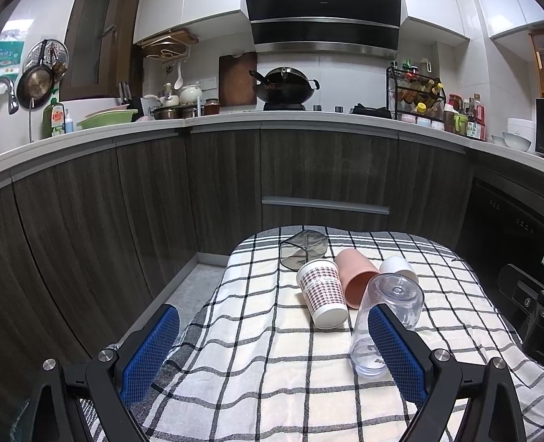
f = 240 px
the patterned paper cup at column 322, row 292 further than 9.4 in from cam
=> yep
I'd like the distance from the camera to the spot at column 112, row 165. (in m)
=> That's 0.646 m.
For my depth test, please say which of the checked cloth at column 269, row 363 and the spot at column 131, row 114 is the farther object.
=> the spot at column 131, row 114
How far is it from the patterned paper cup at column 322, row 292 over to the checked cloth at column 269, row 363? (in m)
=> They're about 0.124 m apart.
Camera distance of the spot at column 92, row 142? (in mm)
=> Maybe 538 mm.
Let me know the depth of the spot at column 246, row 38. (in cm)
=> Somewhere near 124.9 cm.
